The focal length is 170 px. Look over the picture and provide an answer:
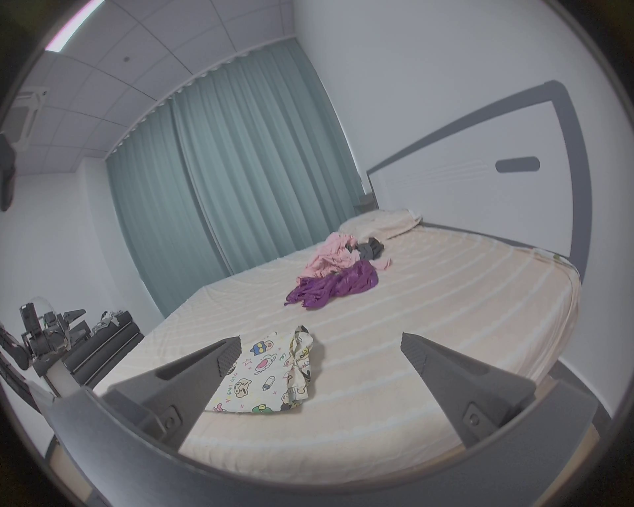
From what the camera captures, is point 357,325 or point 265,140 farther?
point 265,140

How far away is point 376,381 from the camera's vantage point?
0.26 m

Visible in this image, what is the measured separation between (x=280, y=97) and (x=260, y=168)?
2.746 feet

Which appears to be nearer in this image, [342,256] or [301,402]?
[301,402]

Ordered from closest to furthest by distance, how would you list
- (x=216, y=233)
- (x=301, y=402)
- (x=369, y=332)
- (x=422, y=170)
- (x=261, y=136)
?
(x=301, y=402) < (x=369, y=332) < (x=422, y=170) < (x=261, y=136) < (x=216, y=233)

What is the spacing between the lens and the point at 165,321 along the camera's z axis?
3.152 ft

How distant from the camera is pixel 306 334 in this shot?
40.1 centimetres

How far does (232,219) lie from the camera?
1743 millimetres

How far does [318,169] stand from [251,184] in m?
0.71

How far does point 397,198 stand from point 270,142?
4.514 feet

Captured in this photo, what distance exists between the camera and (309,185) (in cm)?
170.1

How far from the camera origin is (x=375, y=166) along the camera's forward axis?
1215 mm

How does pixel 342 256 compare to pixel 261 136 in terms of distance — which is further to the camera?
pixel 261 136

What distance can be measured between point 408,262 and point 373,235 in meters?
0.34

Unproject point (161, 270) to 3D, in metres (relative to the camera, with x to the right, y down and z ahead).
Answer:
(-2.119, 0.230, 1.839)

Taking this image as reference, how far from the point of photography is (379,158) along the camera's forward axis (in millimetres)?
1120

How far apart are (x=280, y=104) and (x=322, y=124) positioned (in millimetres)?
515

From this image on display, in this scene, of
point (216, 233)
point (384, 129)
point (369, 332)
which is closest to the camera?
point (369, 332)

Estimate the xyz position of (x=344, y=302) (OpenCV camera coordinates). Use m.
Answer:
(0.092, 0.157, 0.543)

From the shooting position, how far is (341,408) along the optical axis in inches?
9.08

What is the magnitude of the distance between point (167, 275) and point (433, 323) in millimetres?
2761

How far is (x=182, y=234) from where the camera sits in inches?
68.54

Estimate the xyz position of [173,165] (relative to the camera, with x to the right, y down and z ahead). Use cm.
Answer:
(-170.6, -105.6, 151.7)
